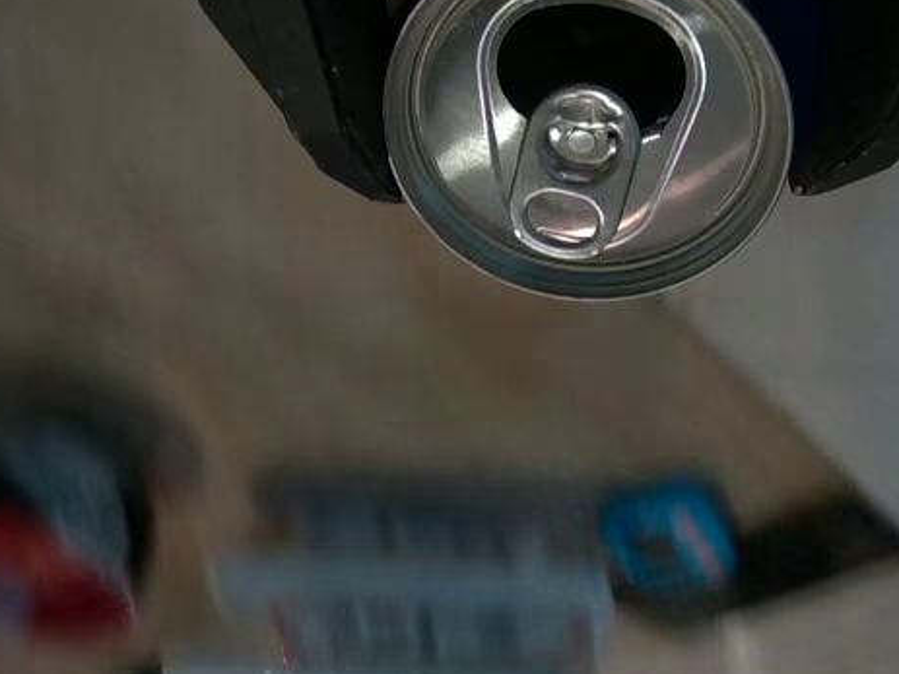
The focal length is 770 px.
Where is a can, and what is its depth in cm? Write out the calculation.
Pixel: (612, 8)
Endpoints: (401, 31), (814, 61)
Size in pixels = √((814 − 401)² + (61 − 31)²) = 414 px
Real size ≈ 4.4 cm
Depth = focal length × real size ÷ size in pixels = 770 × 4.4 ÷ 414 = 8.2 cm
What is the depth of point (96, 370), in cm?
32.8
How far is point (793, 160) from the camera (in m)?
0.09
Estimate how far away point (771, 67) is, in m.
0.08
